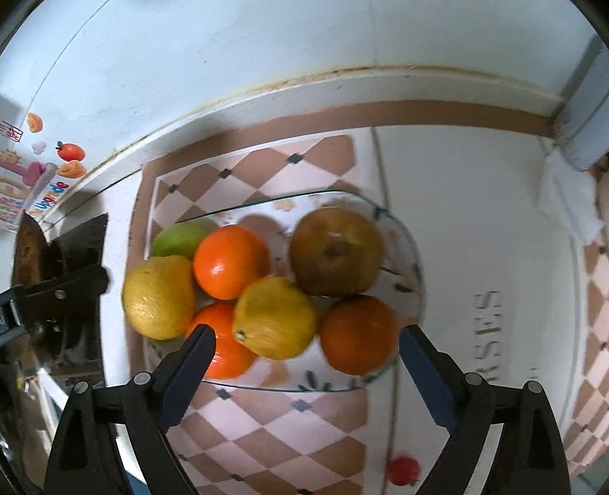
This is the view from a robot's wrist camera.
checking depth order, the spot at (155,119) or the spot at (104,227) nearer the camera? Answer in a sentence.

I'd say the spot at (155,119).

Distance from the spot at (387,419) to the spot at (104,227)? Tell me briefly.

Somewhere around 0.475 m.

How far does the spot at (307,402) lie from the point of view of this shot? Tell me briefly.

Maybe 0.189 m.

